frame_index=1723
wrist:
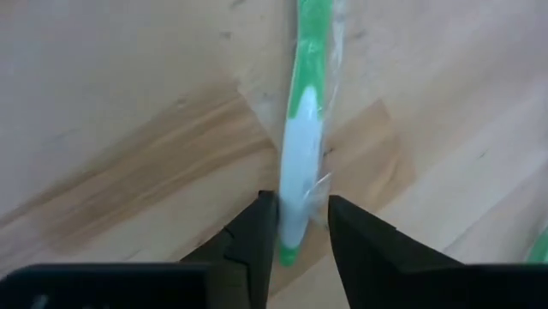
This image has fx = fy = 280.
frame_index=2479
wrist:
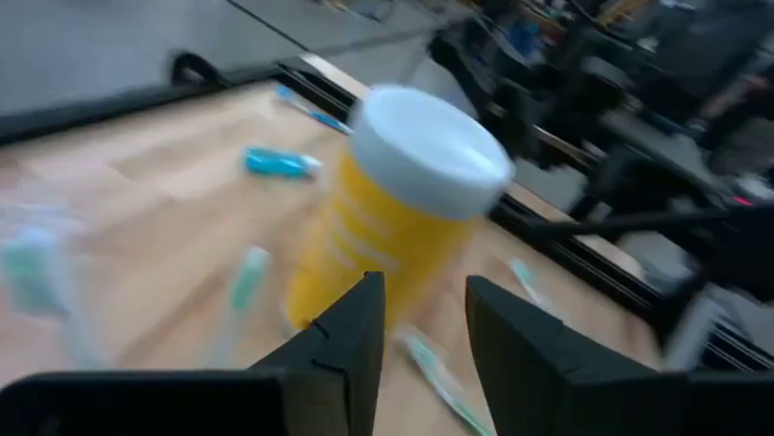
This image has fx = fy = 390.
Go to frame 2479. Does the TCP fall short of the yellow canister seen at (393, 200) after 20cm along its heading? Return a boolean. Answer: false
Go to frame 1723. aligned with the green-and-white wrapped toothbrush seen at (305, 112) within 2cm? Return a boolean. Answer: false
